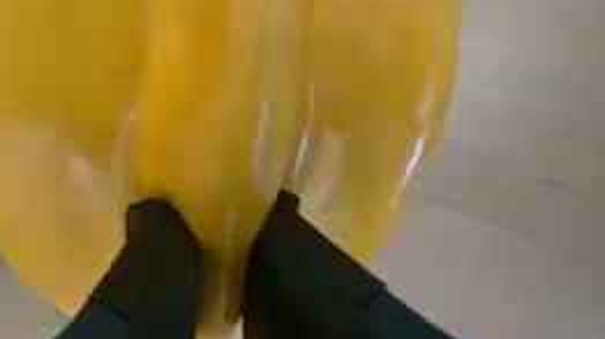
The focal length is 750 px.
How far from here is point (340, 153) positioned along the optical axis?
0.114m

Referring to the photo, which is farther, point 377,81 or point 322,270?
point 377,81

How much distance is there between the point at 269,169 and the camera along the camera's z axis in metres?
0.095

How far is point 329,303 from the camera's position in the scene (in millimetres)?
74

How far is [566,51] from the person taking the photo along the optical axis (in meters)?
0.204

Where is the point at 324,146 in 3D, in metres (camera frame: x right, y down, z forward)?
(0.003, -0.004, 0.112)

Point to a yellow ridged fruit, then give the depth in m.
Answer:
(199,21), 0.094 m

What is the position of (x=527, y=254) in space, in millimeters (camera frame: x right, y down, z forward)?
(57, 22, 215)

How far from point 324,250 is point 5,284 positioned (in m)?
0.137

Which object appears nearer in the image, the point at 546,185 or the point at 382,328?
the point at 382,328

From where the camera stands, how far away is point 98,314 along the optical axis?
0.067 metres

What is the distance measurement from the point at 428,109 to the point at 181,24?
44 mm

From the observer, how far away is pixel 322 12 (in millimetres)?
106

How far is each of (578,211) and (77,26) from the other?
15.6 cm

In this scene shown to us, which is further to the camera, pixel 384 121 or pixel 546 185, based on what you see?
pixel 546 185

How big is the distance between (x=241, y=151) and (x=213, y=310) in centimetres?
2.0

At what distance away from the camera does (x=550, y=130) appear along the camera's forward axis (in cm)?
20.8

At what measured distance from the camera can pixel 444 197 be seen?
208mm
